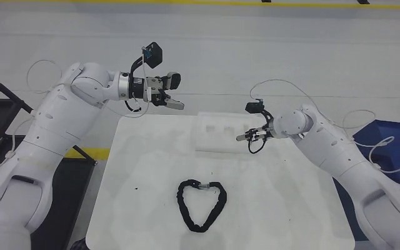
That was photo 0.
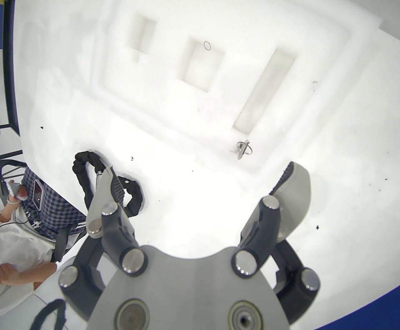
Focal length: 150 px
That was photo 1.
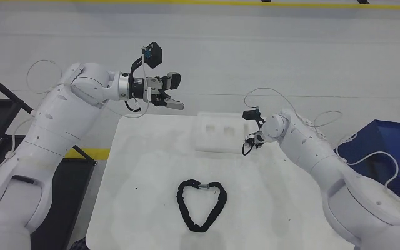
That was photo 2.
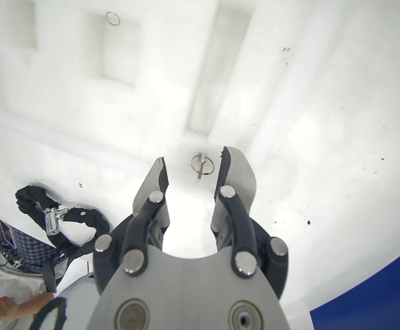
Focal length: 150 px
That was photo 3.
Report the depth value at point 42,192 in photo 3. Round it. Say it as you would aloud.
Ten inches
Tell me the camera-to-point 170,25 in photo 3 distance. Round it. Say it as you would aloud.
Four inches
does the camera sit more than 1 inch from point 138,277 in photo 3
Yes
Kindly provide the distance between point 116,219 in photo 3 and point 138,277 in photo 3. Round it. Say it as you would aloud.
Ten inches
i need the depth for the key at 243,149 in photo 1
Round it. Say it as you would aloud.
Seven inches
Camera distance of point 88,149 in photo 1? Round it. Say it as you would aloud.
Fourteen inches
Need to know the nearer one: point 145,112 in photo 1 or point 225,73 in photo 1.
Point 225,73 in photo 1
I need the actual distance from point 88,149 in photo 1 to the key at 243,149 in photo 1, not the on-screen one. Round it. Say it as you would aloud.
Fourteen inches
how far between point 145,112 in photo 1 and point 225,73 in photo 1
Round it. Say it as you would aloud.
Five inches
